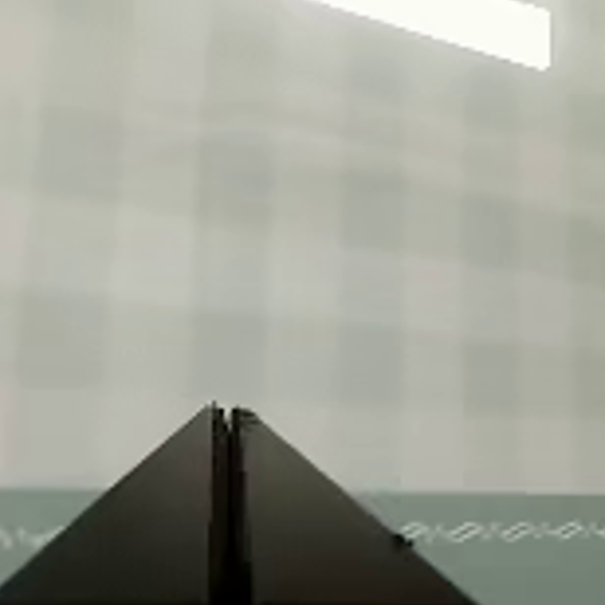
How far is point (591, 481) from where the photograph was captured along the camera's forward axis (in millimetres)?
518

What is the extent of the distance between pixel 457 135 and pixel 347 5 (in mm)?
90

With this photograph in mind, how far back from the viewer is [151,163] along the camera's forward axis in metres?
0.42

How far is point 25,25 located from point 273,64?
0.390 ft

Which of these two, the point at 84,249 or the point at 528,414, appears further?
the point at 528,414

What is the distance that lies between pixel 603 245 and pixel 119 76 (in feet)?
0.96

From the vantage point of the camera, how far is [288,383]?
436 millimetres

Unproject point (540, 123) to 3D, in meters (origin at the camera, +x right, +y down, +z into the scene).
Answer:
(0.133, -0.101, 0.539)

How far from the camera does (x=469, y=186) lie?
1.663ft

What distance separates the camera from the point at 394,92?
49.0 centimetres

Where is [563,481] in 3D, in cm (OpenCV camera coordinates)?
(13.8, 9.5, 50.9)

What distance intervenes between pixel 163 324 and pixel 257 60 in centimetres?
13.8

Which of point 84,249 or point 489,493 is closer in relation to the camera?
point 84,249

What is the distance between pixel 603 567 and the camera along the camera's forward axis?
0.51 metres

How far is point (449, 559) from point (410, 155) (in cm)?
20.3

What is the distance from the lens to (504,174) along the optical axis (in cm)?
52.1

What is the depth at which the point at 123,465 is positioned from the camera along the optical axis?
1.280ft

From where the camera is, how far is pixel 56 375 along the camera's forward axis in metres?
0.38

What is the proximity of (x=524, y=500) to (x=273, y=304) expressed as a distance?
0.17 metres

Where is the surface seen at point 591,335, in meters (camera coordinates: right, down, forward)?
(0.160, 0.019, 0.534)
